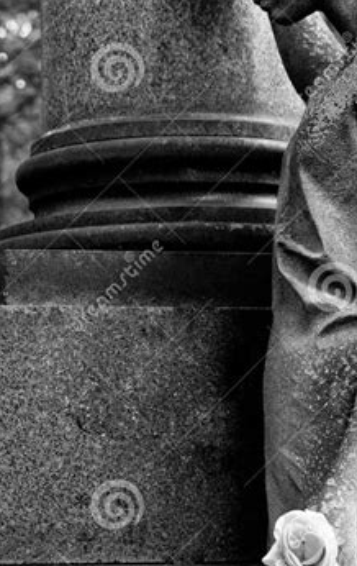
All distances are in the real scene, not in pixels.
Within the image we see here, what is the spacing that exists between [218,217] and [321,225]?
84 cm

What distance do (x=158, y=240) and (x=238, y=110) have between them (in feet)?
1.84

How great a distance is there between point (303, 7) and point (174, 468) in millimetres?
1270

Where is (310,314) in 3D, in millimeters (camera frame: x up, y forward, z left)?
(-78, 5487, -333)

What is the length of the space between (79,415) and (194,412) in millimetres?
316

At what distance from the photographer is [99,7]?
6481 millimetres

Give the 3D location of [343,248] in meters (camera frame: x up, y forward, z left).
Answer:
(0.09, 5.46, -0.41)

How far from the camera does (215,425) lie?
586 cm

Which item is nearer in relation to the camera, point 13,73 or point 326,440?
point 326,440

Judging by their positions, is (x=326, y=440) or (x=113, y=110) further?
(x=113, y=110)

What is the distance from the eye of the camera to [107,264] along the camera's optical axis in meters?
6.05

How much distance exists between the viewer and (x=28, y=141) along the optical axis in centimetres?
1968

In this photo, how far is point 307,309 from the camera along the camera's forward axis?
18.0ft

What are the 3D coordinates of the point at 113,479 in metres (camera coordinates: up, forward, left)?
(-0.52, 5.76, 0.17)

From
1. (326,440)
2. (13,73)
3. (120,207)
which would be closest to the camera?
(326,440)

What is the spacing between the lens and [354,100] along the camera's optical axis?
5.48 metres

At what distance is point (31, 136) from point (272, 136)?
43.9 ft

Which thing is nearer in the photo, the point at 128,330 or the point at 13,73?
the point at 128,330

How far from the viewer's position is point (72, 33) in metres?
6.54

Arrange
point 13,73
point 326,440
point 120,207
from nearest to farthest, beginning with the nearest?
point 326,440, point 120,207, point 13,73

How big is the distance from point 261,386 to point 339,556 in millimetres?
1026

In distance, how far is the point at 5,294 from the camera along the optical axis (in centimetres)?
599

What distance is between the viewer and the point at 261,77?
654 cm
